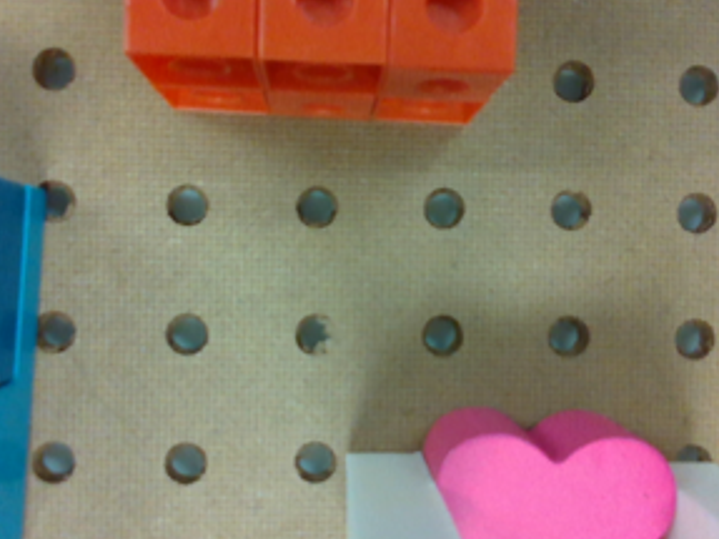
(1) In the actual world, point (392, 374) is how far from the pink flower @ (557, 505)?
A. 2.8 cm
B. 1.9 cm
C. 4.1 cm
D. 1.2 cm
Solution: C. 4.1 cm
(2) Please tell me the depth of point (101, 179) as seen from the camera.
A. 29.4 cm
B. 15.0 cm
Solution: B. 15.0 cm
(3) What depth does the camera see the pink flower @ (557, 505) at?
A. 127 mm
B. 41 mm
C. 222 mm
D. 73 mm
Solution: A. 127 mm
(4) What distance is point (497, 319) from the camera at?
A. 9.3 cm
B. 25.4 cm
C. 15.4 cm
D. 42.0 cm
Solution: C. 15.4 cm
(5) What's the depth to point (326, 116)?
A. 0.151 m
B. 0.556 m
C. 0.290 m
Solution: A. 0.151 m
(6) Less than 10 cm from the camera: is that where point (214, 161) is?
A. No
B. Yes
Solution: A. No
